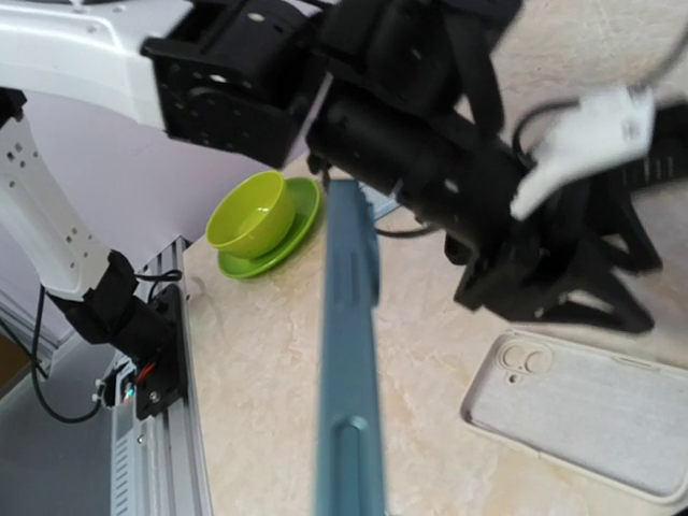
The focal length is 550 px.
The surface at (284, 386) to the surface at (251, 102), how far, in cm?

29.7 centimetres

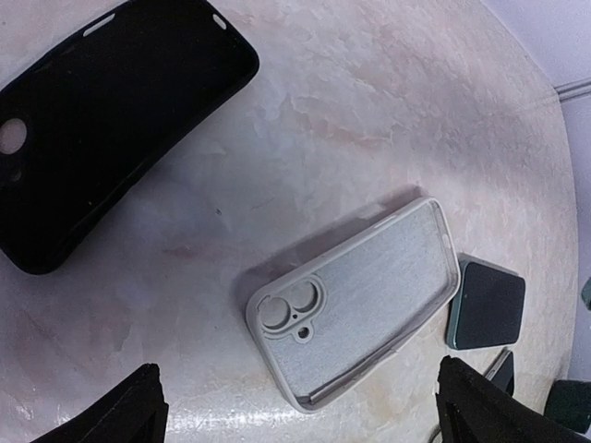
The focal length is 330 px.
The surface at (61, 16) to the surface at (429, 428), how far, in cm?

37.0 centimetres

